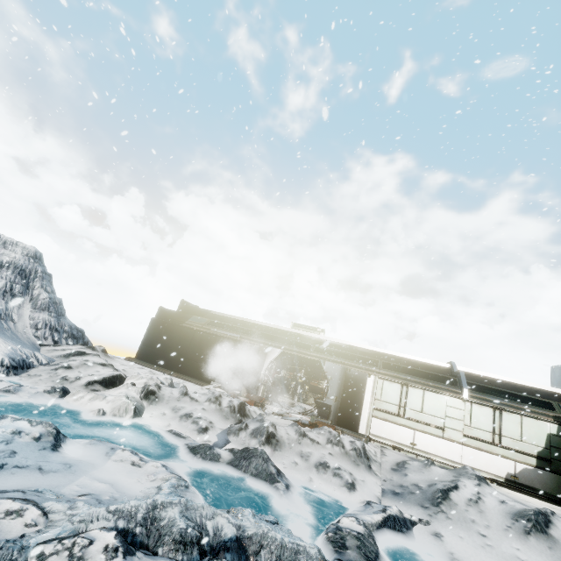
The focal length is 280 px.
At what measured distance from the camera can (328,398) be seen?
44.0 feet

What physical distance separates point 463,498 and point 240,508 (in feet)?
23.7

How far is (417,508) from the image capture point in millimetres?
7801

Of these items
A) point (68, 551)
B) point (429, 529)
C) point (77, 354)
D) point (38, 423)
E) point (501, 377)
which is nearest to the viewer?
point (68, 551)

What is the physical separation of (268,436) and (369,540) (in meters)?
4.52

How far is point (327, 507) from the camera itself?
7.48 m

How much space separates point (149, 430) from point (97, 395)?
2182 millimetres

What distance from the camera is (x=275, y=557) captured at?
13.1 ft

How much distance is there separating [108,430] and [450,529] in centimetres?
978

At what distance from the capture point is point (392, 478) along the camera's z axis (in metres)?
9.48

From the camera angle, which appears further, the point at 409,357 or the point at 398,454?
the point at 409,357

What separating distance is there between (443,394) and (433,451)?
2.42 m

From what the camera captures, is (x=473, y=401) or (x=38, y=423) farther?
(x=473, y=401)

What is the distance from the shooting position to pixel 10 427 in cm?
561

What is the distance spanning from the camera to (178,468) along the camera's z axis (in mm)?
6777

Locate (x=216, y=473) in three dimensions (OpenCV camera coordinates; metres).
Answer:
(-1.65, 5.02, 7.29)

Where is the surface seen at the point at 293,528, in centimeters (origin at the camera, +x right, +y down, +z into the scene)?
(26, 502, 569)

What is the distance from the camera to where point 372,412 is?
42.8 feet

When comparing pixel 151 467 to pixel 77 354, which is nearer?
pixel 151 467

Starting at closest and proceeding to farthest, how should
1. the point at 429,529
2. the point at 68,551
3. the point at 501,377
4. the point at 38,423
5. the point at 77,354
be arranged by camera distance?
the point at 68,551 → the point at 38,423 → the point at 429,529 → the point at 77,354 → the point at 501,377

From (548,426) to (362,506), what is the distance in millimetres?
9191

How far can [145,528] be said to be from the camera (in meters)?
3.77

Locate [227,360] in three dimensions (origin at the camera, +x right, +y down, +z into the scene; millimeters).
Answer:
(-3025, 4575, 16000)
